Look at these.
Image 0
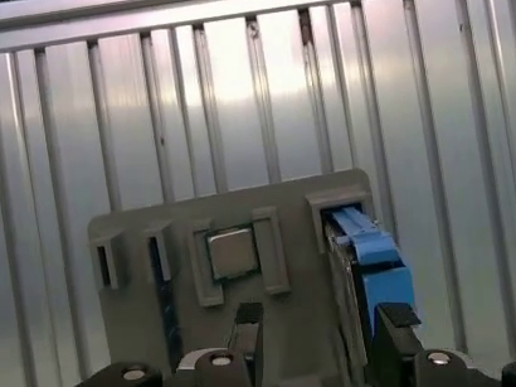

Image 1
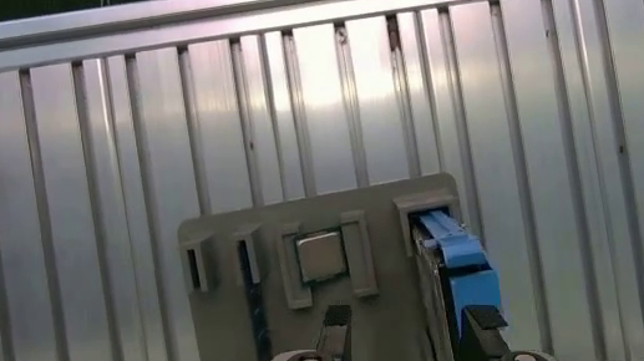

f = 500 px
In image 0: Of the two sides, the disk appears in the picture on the right.
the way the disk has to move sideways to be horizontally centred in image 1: left.
